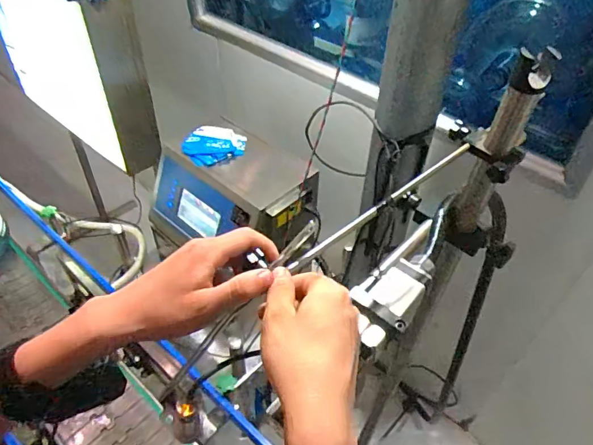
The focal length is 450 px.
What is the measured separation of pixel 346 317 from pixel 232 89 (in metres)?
1.399

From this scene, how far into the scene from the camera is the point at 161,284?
34.4 centimetres

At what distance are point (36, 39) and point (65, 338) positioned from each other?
5.322 feet

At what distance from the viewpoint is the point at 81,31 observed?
1495 millimetres

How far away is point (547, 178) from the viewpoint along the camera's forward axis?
91.3 centimetres

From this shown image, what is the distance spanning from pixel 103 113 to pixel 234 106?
55.6 centimetres

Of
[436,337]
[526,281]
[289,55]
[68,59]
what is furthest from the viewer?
[68,59]

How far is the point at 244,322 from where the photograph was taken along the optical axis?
1.225 meters

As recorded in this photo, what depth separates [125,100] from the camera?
50.46 inches

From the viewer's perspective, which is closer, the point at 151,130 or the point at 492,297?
the point at 492,297

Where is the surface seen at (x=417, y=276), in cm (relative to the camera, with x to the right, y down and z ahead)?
(13.9, 6.1, 50.9)

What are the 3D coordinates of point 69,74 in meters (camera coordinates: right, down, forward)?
(-0.844, -0.550, 1.661)

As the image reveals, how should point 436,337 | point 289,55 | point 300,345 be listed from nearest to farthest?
point 300,345
point 289,55
point 436,337

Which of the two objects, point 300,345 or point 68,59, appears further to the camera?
point 68,59

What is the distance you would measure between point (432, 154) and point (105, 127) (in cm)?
139.2

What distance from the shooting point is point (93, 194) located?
95.64 inches

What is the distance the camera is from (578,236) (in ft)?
3.065

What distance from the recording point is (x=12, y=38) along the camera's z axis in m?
1.591

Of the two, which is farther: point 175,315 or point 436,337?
point 436,337

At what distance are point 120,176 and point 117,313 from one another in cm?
215.5

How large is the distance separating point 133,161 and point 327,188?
2.186 feet

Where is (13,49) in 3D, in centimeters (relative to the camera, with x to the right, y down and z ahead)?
(-101.5, -62.0, 160.3)

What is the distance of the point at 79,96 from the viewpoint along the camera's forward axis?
1.735 m
